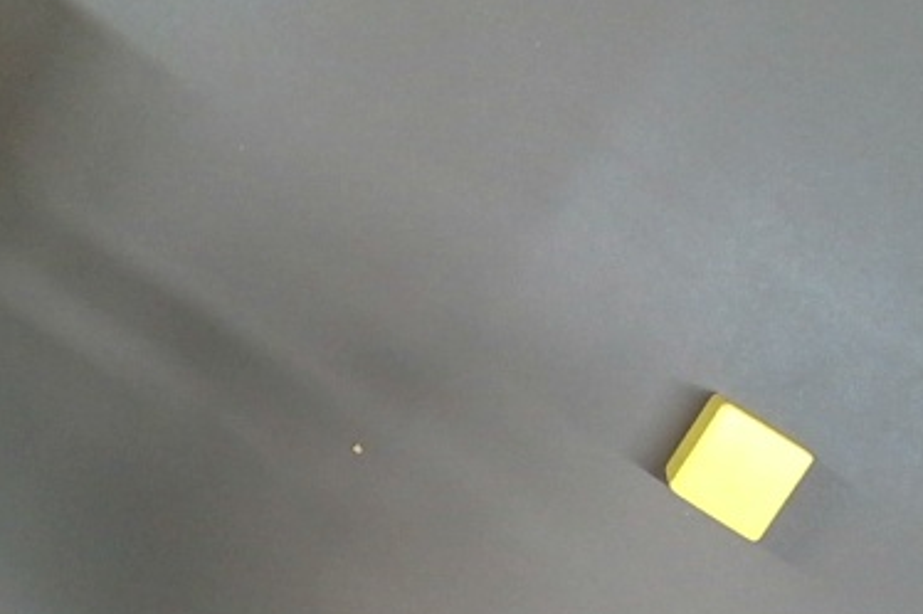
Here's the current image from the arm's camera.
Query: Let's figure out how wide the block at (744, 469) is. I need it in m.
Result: 0.053m
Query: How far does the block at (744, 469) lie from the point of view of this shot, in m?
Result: 0.443m
